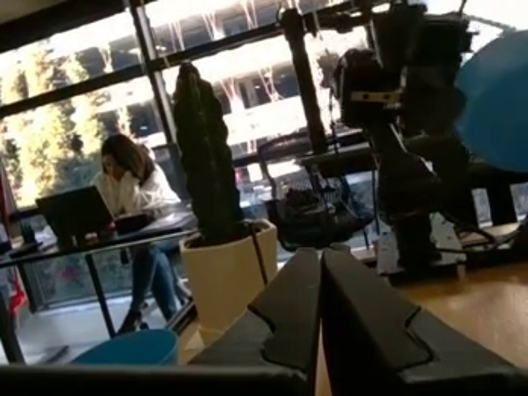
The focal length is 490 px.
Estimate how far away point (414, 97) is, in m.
0.480
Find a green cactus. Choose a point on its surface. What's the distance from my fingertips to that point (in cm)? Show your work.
Where the fingertips would meet: pixel (321, 268), depth ≈ 11.0 cm
Green cactus: pixel (202, 129), depth ≈ 62.1 cm
Ahead = object depth − fingertip depth = 62.1 − 11.0 = 51.1 cm
Right of the fingertips ≈ -10.3 cm
Down from the fingertips ≈ -8.6 cm
Distance = √(ahead² + right² + down²) = √(51.1² + (-10.3)² + (-8.6)²) = 52.8 cm
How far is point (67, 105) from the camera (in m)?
3.476
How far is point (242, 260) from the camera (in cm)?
61.1
